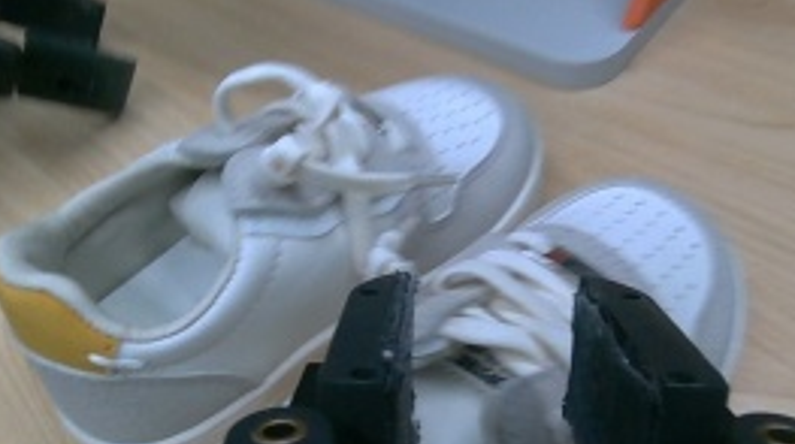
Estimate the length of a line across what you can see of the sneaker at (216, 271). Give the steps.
Real size ≈ 14.7 cm
Edge pixels: (50, 389), (482, 84)
Size in the image = √((482 - 50)² + (389 - 84)²) = 529 px
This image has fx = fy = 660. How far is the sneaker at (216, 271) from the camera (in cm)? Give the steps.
Depth = focal length × real size / size in the image = 660 × 14.7 / 529 = 18.3 cm
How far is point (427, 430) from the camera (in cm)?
13.5
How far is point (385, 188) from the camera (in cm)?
15.9
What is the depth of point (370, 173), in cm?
15.8
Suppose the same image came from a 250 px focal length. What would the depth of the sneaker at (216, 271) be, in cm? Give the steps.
Depth = focal length × real size / size in the image = 250 × 14.7 / 529 = 6.9 cm
